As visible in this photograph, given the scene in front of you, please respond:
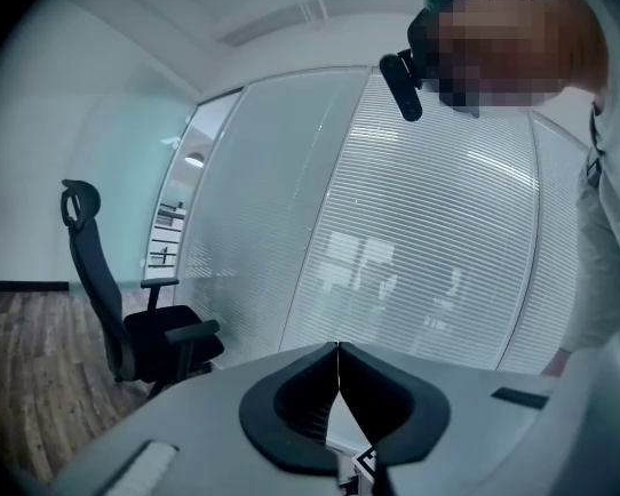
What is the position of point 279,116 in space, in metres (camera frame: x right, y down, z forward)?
(-0.232, -0.920, 1.062)

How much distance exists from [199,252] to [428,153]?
5.129 ft

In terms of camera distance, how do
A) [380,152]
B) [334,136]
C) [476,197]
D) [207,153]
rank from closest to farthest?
[476,197] < [380,152] < [334,136] < [207,153]

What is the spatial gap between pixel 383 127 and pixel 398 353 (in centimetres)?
112.3

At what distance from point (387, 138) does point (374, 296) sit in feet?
2.601

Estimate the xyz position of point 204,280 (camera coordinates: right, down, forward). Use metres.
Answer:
(-0.769, 0.224, 1.161)

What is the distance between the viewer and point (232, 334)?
1.016 m

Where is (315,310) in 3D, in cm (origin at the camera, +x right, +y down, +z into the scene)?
(2.1, 30.3, 80.6)

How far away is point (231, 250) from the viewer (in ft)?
3.508

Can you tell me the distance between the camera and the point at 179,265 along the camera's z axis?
1.317m

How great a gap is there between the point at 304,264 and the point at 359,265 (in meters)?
0.271

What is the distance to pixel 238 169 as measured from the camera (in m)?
1.135

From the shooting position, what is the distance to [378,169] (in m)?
0.760

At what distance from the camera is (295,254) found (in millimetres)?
883

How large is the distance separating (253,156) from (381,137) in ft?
2.667

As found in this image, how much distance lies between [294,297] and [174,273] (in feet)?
3.943

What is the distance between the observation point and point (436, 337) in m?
0.565

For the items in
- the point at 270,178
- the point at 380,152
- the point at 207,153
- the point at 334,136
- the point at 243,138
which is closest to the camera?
the point at 380,152

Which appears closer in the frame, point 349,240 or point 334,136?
point 349,240

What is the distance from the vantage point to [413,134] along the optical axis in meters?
0.704

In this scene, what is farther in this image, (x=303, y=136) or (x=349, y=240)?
(x=303, y=136)

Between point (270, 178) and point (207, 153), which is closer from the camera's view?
point (270, 178)

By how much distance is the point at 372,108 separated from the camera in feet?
2.647
